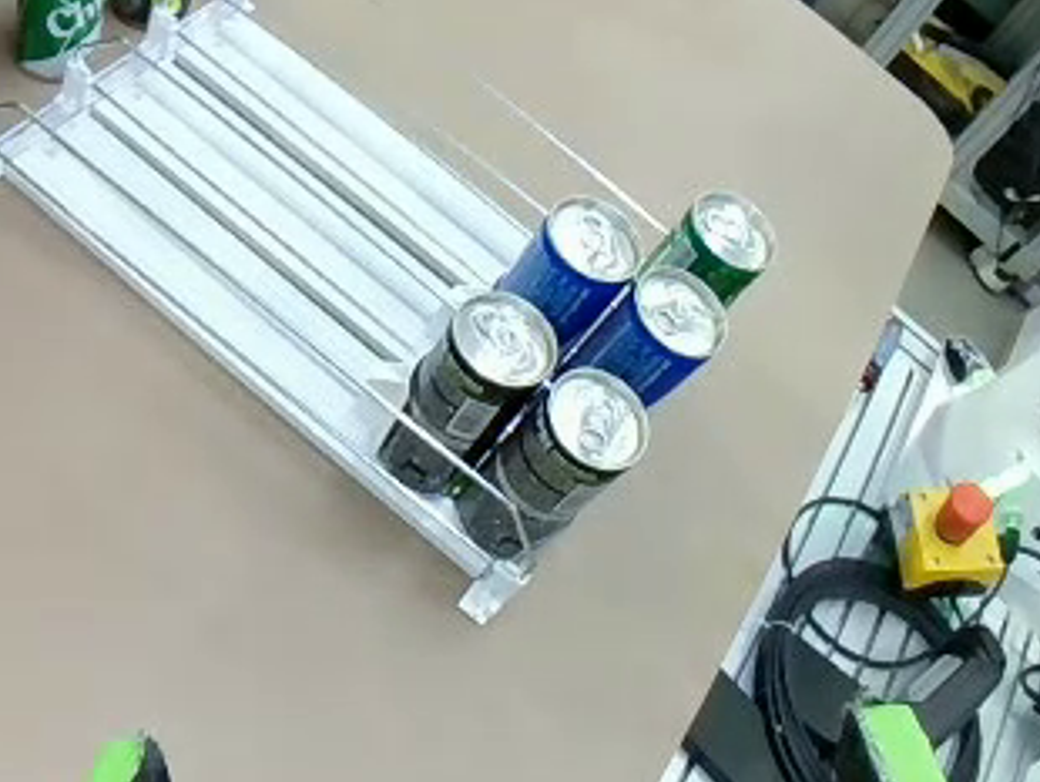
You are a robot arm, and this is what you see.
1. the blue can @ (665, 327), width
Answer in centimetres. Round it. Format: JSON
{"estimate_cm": 6}
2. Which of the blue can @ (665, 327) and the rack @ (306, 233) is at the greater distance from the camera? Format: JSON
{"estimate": "rack"}
